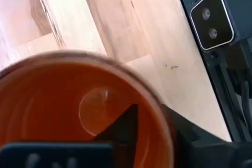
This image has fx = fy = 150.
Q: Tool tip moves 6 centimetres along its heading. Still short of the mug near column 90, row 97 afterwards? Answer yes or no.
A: no
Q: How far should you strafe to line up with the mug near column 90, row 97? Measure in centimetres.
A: Seen from the wrist camera, the mug near column 90, row 97 is offset from the fingertips by 5.5 centimetres left.
